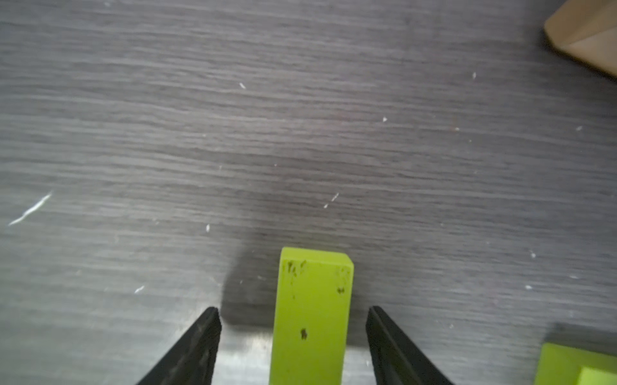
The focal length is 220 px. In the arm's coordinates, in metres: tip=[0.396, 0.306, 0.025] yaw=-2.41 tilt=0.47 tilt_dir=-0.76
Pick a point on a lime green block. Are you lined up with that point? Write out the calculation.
Lime green block: at (316, 274)
Going straight down, the gripper lands at: (298, 317)
Offset right in the image ~ 0.007 m
Offset up in the image ~ 0.023 m
Image right, in the arm's axes = (cos(yaw), sin(yaw)) = (cos(-2.41), sin(-2.41)) = (-0.744, -0.668)
Image up, in the arm's axes = (-sin(yaw), cos(yaw)) = (0.668, -0.744)
Move = offset right * image right + offset up * image up = 0.007 * (-0.744, -0.668) + 0.023 * (0.668, -0.744) = (0.010, -0.022) m
New position = tip + move = (0.396, 0.306) + (0.010, -0.022) = (0.406, 0.284) m
Length of the move = sqrt(0.010**2 + (-0.022)**2) = 0.024 m
Lined up (within 0.02 m)? 0.024 >= 0.02, so no
